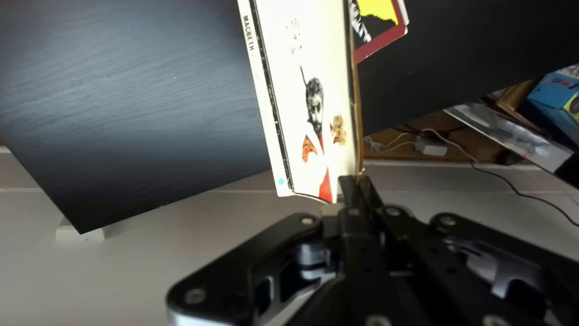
How far is the spot at pixel (467, 229) from me, looking through this camera? Round it.
Answer: I'd estimate 0.11 metres.
Is the spot at pixel (433, 189) or the spot at pixel (125, 85) the nearer one?
Answer: It looks like the spot at pixel (125, 85) is nearer.
Report the depth value at the spot at pixel (211, 272). Round it.
Answer: Estimated at 0.09 metres.
Any idea how far the spot at pixel (362, 229) is from the spot at pixel (467, 229)? Round it.
Answer: Straight line: 0.04 metres.
